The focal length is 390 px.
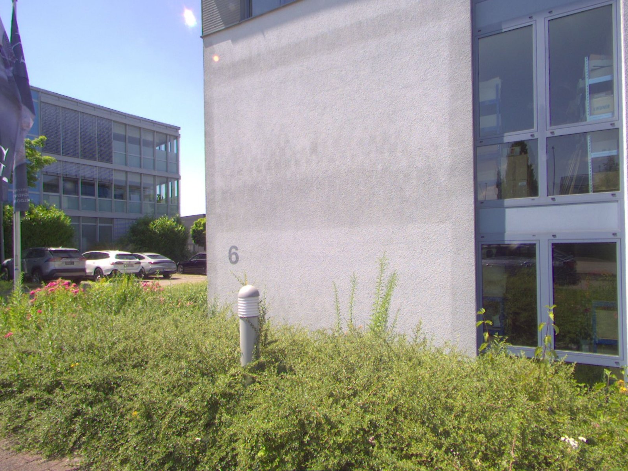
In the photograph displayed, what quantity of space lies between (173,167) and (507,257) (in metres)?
31.5

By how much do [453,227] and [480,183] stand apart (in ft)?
2.75

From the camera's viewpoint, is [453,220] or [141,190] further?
[141,190]

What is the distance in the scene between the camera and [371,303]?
6.96 metres

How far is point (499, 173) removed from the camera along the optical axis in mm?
6626

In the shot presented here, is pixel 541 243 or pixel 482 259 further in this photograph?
pixel 482 259

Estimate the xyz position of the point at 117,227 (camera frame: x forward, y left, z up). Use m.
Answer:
(29.38, 15.14, 0.61)

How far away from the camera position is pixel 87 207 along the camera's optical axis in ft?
91.2

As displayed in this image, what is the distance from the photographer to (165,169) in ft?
108

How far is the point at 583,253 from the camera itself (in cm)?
964

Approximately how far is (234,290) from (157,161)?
89.8 ft

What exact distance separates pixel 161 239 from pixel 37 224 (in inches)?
322

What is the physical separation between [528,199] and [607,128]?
52.1 inches

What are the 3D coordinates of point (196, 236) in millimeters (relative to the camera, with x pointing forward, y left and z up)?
(36734, 11241, -83)

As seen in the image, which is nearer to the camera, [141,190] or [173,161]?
[173,161]

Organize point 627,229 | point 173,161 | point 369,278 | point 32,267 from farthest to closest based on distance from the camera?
point 173,161 → point 32,267 → point 369,278 → point 627,229

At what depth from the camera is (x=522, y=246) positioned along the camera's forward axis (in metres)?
6.02

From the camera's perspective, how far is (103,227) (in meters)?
28.7

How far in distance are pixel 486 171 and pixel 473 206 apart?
923mm

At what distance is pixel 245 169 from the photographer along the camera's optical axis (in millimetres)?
8365

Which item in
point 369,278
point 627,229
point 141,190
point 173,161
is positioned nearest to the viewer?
point 627,229

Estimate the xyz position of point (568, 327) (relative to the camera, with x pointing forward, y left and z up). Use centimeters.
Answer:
(974, -636, -221)

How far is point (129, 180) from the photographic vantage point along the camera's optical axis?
30.3 m
